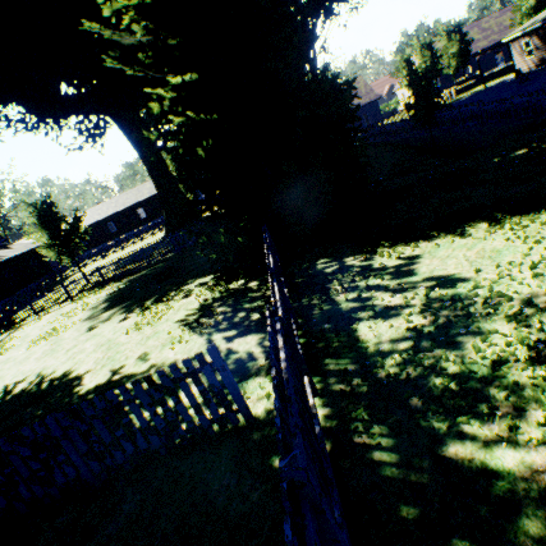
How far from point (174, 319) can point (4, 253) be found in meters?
39.8

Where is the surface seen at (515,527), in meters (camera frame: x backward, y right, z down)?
(-3.21, 1.88, 1.97)

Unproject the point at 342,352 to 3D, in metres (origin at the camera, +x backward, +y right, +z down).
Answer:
(-6.62, 1.11, 1.27)

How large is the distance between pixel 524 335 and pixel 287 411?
3.38 metres

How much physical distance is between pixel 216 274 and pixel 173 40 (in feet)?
25.7

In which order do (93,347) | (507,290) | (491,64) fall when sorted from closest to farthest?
1. (507,290)
2. (93,347)
3. (491,64)

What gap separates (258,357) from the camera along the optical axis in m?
7.71

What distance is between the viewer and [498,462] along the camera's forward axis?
12.3 feet

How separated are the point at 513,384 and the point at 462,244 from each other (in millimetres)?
4509

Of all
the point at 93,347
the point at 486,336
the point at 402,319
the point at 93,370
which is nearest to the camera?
the point at 486,336

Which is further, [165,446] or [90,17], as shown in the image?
[90,17]

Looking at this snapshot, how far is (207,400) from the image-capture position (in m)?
5.77

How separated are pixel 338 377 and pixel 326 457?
1.91 m

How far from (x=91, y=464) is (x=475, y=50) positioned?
74.6 metres

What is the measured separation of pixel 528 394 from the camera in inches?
169

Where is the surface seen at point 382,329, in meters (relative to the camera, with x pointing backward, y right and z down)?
(-6.73, 1.80, 0.92)

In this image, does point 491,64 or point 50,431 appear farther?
point 491,64

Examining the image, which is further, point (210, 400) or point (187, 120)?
point (187, 120)

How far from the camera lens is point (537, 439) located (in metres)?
3.73

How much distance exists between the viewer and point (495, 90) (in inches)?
1326

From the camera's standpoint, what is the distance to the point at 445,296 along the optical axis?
680cm

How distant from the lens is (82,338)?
15.4 metres

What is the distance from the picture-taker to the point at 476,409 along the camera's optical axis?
4.41 meters
